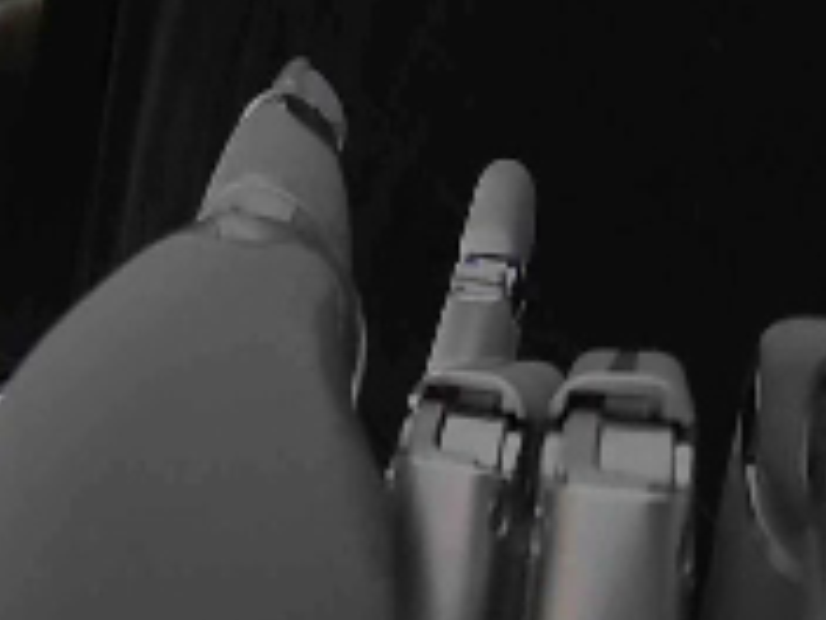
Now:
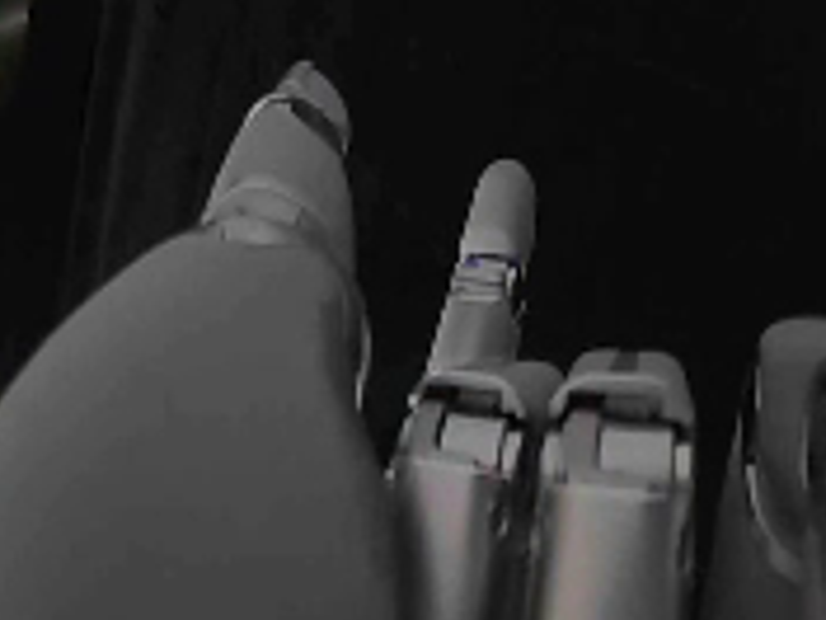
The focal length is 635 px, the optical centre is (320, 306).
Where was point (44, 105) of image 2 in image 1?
[65, 79]
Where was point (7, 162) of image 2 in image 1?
[27, 136]
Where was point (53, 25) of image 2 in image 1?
[71, 2]
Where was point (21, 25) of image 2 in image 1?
out of view
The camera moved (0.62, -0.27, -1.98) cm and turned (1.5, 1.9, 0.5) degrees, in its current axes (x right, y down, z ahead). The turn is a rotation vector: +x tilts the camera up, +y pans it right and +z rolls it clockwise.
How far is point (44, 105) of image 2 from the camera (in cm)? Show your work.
Match in image 1: (65, 79)
Lens distortion: too large to triangulate
Depth by eye ≈ 136.5 cm
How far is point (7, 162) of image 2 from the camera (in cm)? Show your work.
Match in image 1: (27, 136)
Lens distortion: too large to triangulate
Depth by eye ≈ 139.4 cm
